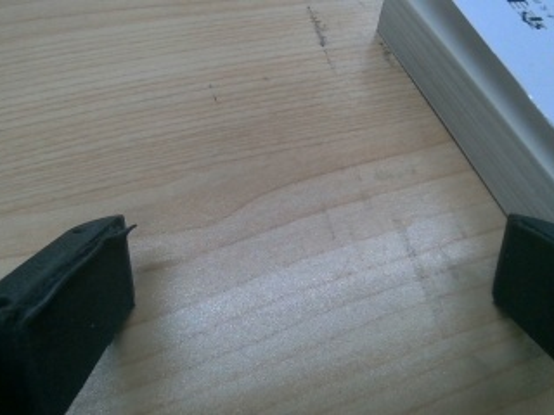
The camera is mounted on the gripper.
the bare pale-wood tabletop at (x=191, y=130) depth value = 12 centimeters
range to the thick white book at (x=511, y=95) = 10 centimeters
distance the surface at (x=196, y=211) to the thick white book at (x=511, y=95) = 9 centimeters
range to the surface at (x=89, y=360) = 7 centimeters
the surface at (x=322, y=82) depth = 13 centimeters
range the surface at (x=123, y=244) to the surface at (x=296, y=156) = 6 centimeters
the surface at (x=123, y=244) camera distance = 8 centimeters
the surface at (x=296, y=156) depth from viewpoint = 12 centimeters
